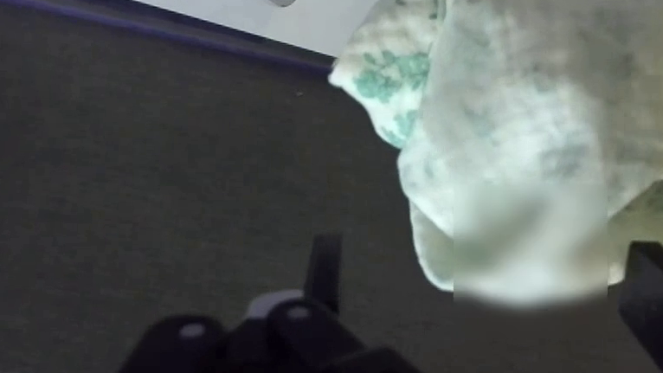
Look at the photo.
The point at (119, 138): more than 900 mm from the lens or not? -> No.
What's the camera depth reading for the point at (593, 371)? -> 657 mm.
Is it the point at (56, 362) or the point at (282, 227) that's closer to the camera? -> The point at (56, 362).
